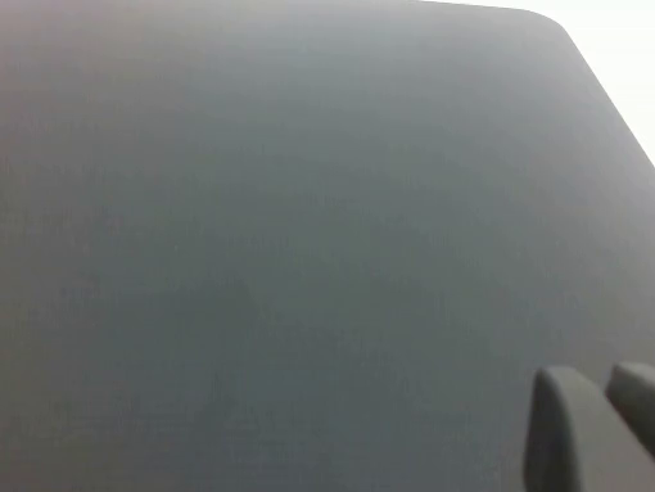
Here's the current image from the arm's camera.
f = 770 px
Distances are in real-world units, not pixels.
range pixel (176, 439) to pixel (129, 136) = 20.2 cm
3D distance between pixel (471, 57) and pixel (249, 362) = 38.1 cm
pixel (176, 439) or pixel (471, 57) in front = Pixel (176, 439)
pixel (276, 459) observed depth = 25.9 cm
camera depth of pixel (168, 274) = 32.5 cm
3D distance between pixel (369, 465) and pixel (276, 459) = 3.2 cm
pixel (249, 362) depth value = 29.2 cm
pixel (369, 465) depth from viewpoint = 26.5 cm
